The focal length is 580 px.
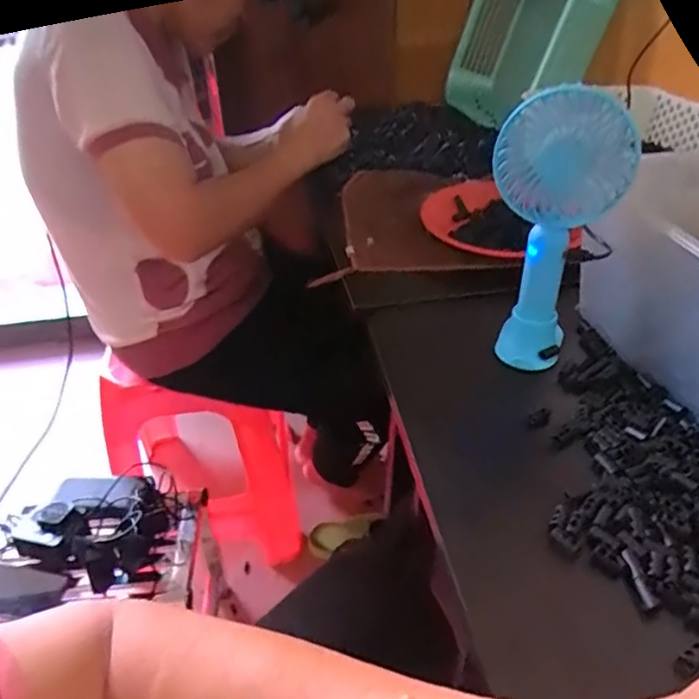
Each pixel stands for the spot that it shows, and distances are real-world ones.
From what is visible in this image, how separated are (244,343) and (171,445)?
2.124ft

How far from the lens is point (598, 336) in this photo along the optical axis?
53.7cm

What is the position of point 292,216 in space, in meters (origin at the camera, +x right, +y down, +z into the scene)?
(-0.089, -0.207, 0.903)

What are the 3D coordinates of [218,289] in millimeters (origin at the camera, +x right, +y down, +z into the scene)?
(-203, -93, 900)

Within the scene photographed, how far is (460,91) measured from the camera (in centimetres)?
131.3

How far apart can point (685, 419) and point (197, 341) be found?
68.4 cm

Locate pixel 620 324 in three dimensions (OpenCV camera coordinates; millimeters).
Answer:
(240, -23, 515)

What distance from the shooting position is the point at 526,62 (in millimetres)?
1285

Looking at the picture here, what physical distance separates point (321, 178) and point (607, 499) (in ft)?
2.154

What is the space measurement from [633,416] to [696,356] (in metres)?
0.063

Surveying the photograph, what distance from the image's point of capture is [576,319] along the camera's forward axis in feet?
1.872

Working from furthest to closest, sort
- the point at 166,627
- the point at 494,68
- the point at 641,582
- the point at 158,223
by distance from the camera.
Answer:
the point at 494,68 > the point at 158,223 > the point at 641,582 > the point at 166,627

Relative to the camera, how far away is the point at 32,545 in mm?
821

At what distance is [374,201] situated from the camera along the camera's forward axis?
80.6 cm

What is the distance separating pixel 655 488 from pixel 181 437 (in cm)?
126.2

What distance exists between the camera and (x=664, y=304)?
1.531ft

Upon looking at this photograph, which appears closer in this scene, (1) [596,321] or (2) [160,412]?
(1) [596,321]

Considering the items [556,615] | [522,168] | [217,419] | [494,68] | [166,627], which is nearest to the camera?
[166,627]

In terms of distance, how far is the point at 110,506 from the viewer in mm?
875

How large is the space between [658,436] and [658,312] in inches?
4.42

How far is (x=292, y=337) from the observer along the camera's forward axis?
0.972 m

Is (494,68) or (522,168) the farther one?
(494,68)

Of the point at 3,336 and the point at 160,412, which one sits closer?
the point at 160,412
